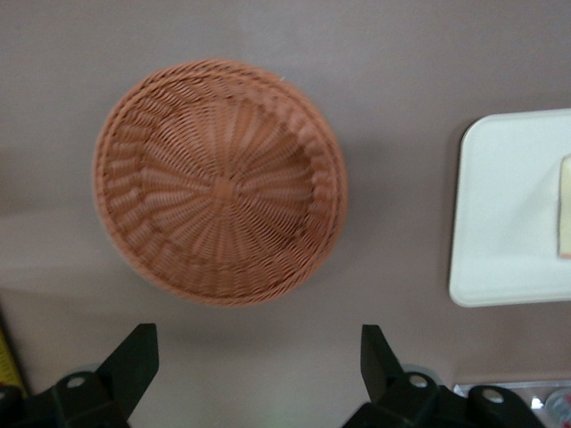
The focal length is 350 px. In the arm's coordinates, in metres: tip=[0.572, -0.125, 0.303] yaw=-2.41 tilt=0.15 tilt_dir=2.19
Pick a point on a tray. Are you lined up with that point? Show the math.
Tray: at (504, 210)
Where the gripper would land: (280, 189)
Error right in the picture ≈ 0.297 m
Error up in the picture ≈ -0.034 m
Picture right, in the arm's axes = (cos(yaw), sin(yaw)) = (cos(-2.41), sin(-2.41)) = (-0.744, -0.668)
Picture up, in the arm's axes = (-sin(yaw), cos(yaw)) = (0.668, -0.744)
Move = error right × picture right + error up × picture up = 0.297 × (-0.744, -0.668) + (-0.034) × (0.668, -0.744) = (-0.244, -0.173) m
Goal = tip + move = (0.572, -0.125) + (-0.244, -0.173) = (0.328, -0.298) m
Distance to move = √((-0.244)² + (-0.173)²) = 0.299 m
Lined up (within 0.02 m)? 0.299 ≥ 0.02, so no
